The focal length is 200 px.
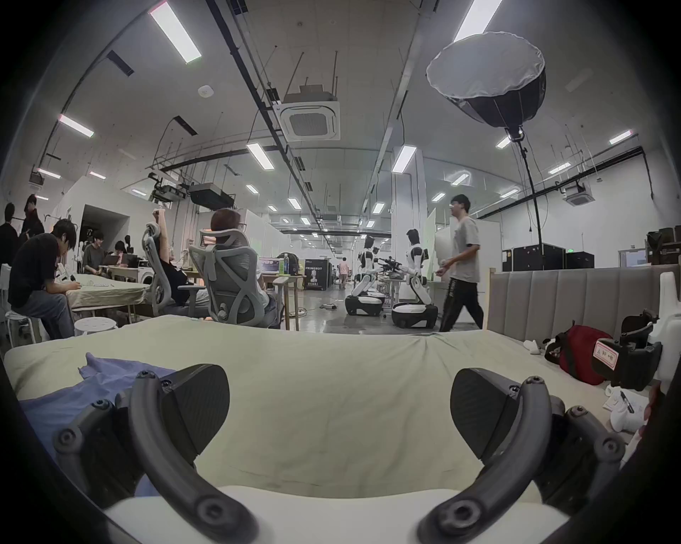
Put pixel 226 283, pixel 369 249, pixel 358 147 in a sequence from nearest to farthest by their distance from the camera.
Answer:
1. pixel 226 283
2. pixel 369 249
3. pixel 358 147

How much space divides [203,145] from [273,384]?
24.808 feet

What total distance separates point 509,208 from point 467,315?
575.0cm

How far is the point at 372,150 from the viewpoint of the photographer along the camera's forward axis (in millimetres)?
5784

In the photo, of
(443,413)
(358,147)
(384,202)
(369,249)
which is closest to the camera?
(443,413)

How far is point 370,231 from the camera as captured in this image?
7.721m

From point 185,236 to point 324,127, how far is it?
6280 mm

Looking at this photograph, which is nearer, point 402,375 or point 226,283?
point 402,375

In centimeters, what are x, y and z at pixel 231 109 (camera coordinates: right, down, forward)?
(-284.7, -424.8, 361.1)

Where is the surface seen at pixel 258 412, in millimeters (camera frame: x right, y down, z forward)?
(-177, 299, 342)

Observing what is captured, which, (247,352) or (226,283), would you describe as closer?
(247,352)

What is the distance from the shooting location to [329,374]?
0.563m

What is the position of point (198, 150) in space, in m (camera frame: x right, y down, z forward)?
(-4.846, -4.145, 4.891)

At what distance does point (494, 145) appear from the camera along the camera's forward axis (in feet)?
13.932

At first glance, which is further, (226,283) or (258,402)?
(226,283)

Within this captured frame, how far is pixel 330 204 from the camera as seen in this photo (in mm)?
8151

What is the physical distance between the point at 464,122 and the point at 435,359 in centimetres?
617.2

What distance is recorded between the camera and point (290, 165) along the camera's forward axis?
4989 mm

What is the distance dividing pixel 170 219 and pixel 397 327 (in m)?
8.130

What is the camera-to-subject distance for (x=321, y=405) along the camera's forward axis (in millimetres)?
398

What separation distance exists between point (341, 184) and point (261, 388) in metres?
7.862

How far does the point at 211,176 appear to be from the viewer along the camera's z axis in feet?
19.583

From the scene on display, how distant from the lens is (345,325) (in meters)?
3.112
